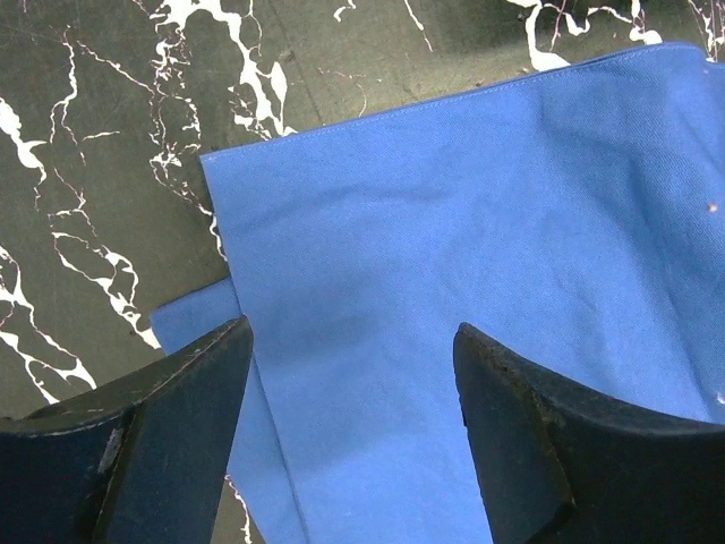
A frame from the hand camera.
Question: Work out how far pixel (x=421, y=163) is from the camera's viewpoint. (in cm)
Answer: 20.1 centimeters.

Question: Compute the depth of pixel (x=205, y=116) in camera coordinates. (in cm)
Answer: 19.4 centimeters.

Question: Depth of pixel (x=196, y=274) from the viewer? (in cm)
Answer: 20.5 centimeters.

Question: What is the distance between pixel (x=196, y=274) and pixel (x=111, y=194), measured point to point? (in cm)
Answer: 5.1 centimeters.

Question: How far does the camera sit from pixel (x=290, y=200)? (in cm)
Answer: 20.0 centimeters.

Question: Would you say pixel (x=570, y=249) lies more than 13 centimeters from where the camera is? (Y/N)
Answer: Y.

